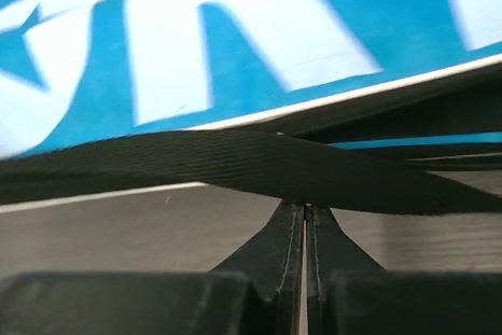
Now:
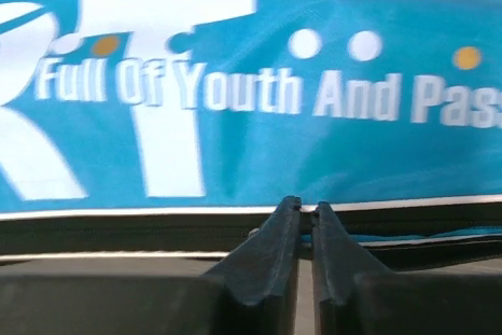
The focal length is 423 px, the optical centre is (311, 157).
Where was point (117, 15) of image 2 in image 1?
out of view
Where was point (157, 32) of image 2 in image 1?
out of view
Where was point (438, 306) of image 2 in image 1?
on the gripper
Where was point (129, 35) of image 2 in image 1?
out of view
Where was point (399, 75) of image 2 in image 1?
out of view
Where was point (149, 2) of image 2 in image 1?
out of view
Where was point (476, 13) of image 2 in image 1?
out of view
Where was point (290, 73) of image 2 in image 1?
out of view
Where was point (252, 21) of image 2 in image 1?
out of view
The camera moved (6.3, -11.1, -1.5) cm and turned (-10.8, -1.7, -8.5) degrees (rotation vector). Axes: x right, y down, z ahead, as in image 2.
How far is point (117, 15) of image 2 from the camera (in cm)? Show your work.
Match in image 1: out of view, so can't triangulate
Depth by eye ~ 18.0 cm
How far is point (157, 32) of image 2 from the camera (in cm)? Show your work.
Match in image 1: out of view, so can't triangulate
Depth by eye ~ 17.6 cm
